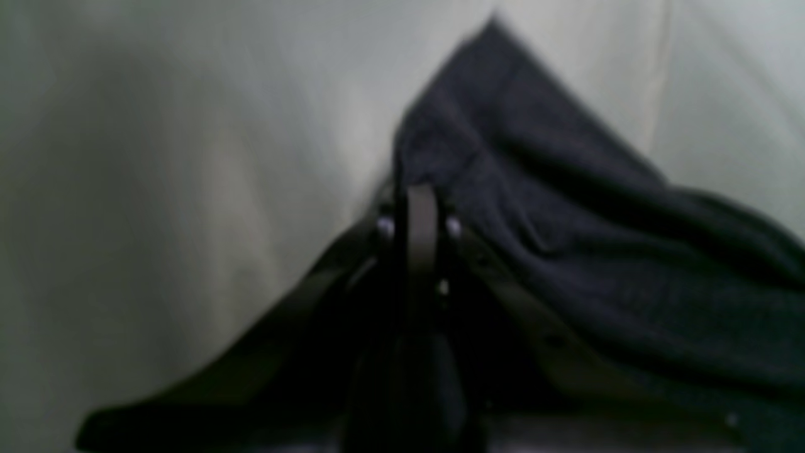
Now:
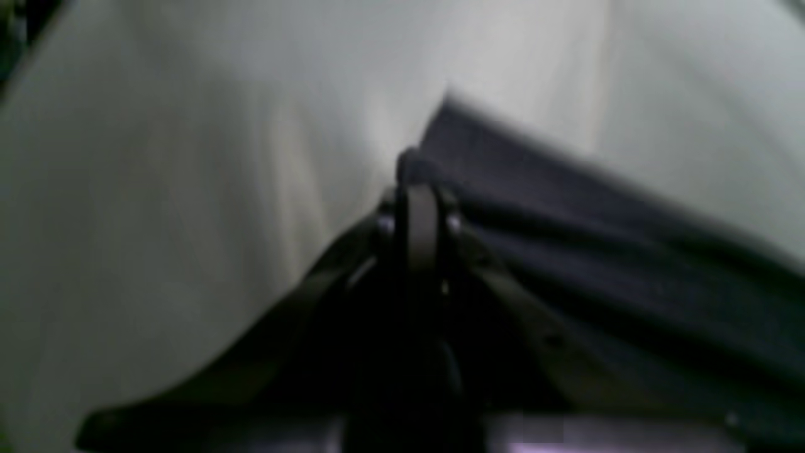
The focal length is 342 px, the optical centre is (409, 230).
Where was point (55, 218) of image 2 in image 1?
out of view
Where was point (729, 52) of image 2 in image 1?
out of view
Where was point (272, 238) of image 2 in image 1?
[203, 296]
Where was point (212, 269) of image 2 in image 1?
[115, 342]
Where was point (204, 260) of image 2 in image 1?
[103, 328]
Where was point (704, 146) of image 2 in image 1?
[789, 167]
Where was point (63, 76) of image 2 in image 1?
out of view
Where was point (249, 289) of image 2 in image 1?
[168, 371]
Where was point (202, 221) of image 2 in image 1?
[102, 269]
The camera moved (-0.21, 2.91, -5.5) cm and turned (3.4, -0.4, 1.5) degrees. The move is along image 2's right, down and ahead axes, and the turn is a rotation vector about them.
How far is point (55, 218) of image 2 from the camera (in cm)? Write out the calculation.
Same point in image 1: out of view, so can't triangulate
Depth ≈ 16.8 cm
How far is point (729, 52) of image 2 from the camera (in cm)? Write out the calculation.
Same point in image 1: out of view, so can't triangulate
Depth ≈ 25.7 cm
